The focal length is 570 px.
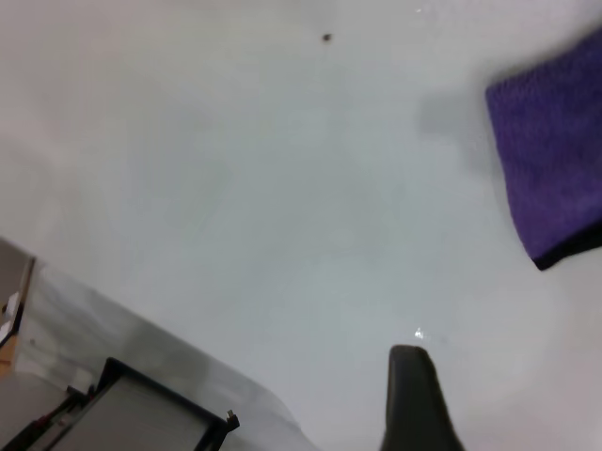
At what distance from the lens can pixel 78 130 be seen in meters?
0.389

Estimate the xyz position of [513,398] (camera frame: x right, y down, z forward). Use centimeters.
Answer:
(14.1, 10.9, 37.4)

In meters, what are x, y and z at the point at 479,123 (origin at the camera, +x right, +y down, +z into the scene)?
(0.100, -0.058, 0.314)

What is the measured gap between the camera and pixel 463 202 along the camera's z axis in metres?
0.333

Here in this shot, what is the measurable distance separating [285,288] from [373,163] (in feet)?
0.360

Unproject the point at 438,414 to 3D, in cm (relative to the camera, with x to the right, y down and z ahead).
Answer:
(2.4, 3.1, 9.5)

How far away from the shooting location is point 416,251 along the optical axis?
35.4 cm

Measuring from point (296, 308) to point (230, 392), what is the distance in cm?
9.8

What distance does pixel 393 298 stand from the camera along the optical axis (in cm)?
37.1

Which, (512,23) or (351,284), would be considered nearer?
(512,23)

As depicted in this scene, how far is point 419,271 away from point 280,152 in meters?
0.114

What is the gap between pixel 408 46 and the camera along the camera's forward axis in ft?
1.010

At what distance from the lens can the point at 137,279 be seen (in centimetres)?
42.5

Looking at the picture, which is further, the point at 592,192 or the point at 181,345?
the point at 181,345

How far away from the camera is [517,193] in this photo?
1.038ft

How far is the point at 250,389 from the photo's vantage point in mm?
434

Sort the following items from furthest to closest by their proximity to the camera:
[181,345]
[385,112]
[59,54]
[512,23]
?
[181,345], [59,54], [385,112], [512,23]

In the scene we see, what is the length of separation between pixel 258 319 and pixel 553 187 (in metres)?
0.211

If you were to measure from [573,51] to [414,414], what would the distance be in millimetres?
247

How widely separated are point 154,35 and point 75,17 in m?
0.054

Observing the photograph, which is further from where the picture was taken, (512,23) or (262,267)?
(262,267)

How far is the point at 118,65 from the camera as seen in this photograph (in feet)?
1.187

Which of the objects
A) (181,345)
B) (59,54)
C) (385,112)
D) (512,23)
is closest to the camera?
(512,23)
